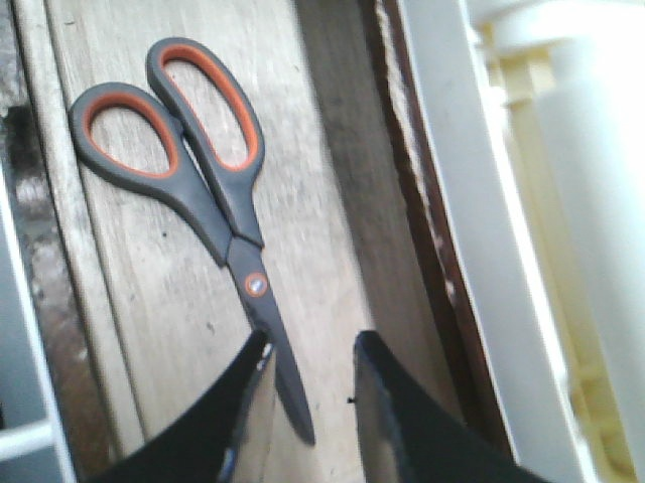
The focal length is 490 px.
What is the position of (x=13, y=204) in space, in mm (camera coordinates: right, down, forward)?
(-93, -8, 148)

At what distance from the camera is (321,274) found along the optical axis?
0.245 m

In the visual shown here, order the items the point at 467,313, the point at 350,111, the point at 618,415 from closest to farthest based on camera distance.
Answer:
the point at 618,415 → the point at 467,313 → the point at 350,111

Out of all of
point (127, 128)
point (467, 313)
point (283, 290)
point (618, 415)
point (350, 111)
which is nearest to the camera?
point (618, 415)

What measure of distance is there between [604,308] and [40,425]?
0.171 m

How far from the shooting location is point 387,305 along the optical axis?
0.258m

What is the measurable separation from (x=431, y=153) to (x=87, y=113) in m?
0.137

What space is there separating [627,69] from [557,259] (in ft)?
0.180

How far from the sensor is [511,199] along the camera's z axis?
0.151 m

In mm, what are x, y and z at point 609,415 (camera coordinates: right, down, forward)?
(85, 55, 149)

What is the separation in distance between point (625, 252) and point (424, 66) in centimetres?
8.2

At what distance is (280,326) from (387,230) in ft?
0.265

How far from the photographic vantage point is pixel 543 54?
144mm

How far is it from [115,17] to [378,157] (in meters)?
0.142

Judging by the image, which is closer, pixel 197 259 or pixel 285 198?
pixel 197 259

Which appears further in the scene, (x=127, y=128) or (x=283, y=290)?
(x=283, y=290)

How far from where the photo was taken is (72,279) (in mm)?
161

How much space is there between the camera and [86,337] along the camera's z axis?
0.160 metres

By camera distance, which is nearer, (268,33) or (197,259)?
(197,259)

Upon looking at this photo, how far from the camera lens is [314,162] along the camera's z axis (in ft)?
0.835

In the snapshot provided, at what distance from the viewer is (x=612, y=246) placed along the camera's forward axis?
0.132 meters

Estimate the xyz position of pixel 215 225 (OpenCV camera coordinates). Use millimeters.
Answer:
(-49, -2, 219)

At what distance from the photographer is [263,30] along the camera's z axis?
0.827 feet
